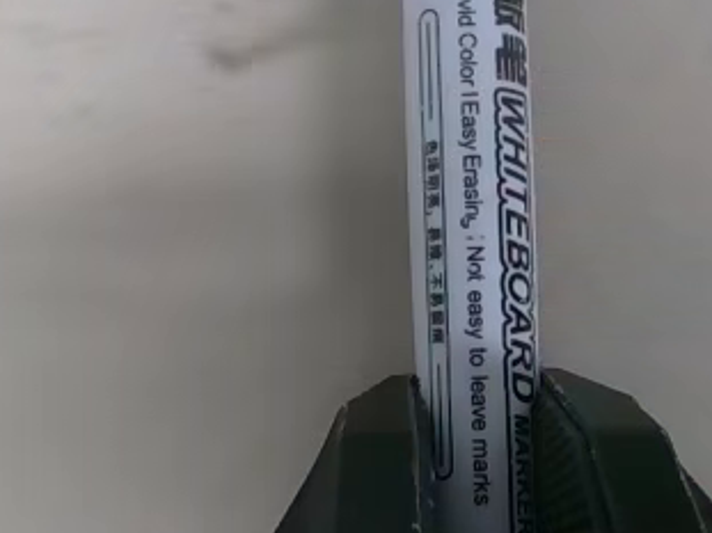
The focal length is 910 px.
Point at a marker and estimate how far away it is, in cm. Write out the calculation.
Location: (468, 62)
Edges: (412, 294), (533, 290)
Size in the image = √((533 − 412)² + (294 − 290)²) = 121 px
Actual size ≈ 1.3 cm
Distance = focal length × actual size / size in the image = 910 × 1.3 / 121 = 9.8 cm
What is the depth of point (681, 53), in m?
0.106
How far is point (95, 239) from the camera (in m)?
0.112
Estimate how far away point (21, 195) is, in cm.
11.3
